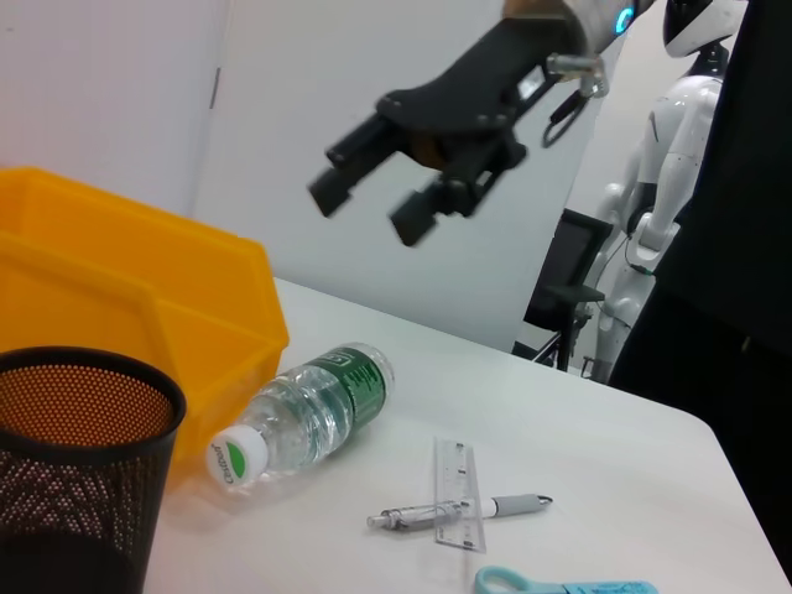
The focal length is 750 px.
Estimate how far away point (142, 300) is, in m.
0.380
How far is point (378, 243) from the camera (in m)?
0.848
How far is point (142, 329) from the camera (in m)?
0.384
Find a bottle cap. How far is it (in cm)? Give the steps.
Position in the image: (238, 452)
Opposite edges: (215, 478), (259, 433)
Span in the image = sqrt((259 - 215)^2 + (478 - 433)^2) = 63 px
Actual span ≈ 3.4 cm
Depth = focal length * actual span / span in the image = 750 * 3.4 / 63 = 40.5 cm
